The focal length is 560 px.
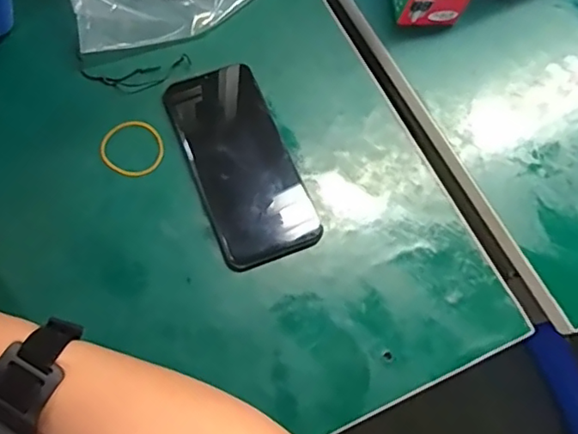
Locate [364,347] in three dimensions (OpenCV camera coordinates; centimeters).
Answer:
(4.9, 8.6, 39.5)

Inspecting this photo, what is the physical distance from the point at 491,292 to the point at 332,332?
0.12 m

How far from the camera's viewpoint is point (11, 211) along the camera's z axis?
1.271ft

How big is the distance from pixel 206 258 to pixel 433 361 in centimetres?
16.6

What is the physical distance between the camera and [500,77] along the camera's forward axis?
0.49m

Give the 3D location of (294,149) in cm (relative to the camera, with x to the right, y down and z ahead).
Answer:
(0.3, -5.2, 43.6)

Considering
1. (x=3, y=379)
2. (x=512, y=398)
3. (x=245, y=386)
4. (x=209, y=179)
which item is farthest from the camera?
(x=512, y=398)

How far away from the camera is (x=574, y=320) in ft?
1.40

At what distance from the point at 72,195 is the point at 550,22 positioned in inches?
16.91

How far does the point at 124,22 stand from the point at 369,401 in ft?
1.07

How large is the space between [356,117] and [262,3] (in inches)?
5.00

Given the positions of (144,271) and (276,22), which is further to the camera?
(276,22)

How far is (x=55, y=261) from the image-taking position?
381 millimetres

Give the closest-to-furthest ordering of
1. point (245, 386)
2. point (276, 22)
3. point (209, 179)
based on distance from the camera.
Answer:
1. point (245, 386)
2. point (209, 179)
3. point (276, 22)

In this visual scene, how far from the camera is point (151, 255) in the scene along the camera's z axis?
0.39m

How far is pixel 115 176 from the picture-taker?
40.8cm

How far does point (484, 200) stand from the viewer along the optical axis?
0.45m

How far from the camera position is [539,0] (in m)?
0.52

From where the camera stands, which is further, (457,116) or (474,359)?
(457,116)

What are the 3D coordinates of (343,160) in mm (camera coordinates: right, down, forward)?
(42, -45, 446)

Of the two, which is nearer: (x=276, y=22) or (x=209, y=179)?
(x=209, y=179)

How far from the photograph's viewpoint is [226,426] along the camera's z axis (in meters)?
0.30

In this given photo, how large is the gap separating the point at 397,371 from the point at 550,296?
0.13 meters
